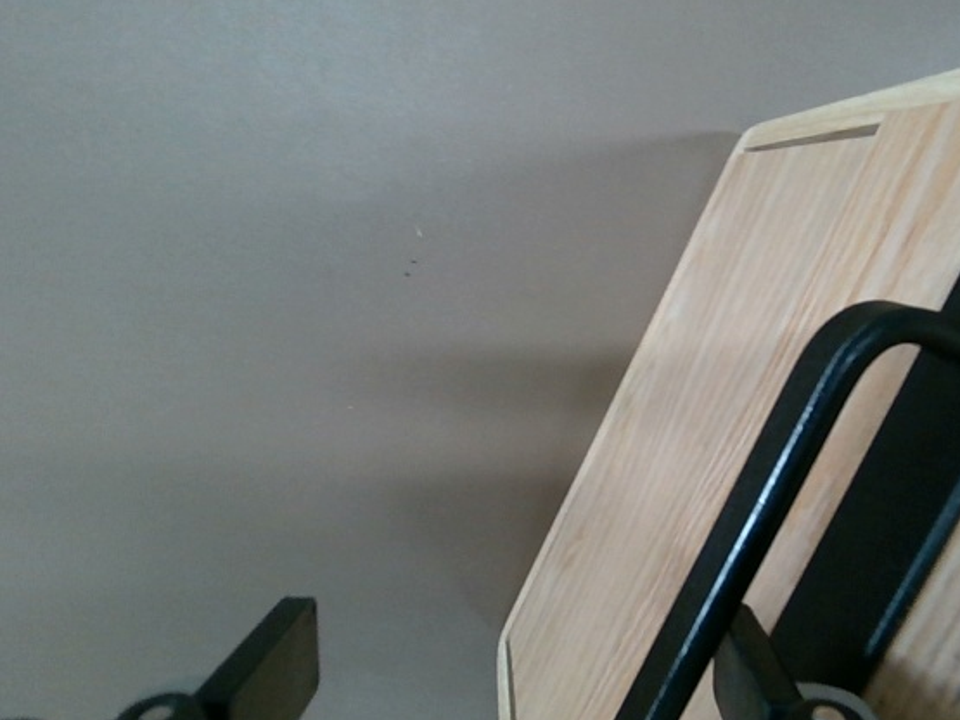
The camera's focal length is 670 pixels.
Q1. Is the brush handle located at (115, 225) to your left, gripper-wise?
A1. I can't find the brush handle in this picture.

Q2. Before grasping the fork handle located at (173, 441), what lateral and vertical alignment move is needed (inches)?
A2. I can't tell, because I don't see any fork handle.

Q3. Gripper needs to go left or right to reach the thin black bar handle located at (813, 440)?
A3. right

